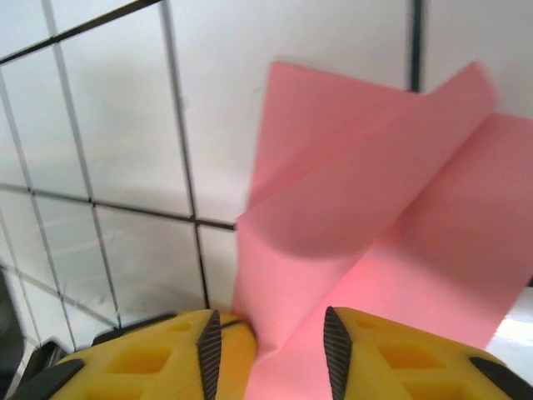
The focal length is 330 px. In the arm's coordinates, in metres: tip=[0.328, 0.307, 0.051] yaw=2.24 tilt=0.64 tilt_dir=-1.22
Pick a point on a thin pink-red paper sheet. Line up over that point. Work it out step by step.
Thin pink-red paper sheet: at (389, 212)
Where the gripper would land: (330, 273)
Error right in the image: about 0.019 m
Error up in the image: about 0.027 m
Image right, in the arm's axes = (cos(yaw), sin(yaw)) = (cos(2.24), sin(2.24)) = (-0.620, 0.784)
Image up, in the arm's axes = (-sin(yaw), cos(yaw)) = (-0.784, -0.620)
Move = error right * image right + error up * image up = 0.019 * (-0.620, 0.784) + 0.027 * (-0.784, -0.620) = (-0.033, -0.002) m
Target = tip + move = (0.328, 0.307) + (-0.033, -0.002) = (0.295, 0.305) m
Distance to move = sqrt((-0.033)^2 + (-0.002)^2) = 0.033 m
Lined up to begin with (within 0.02 m)? 0.033 >= 0.02, so no
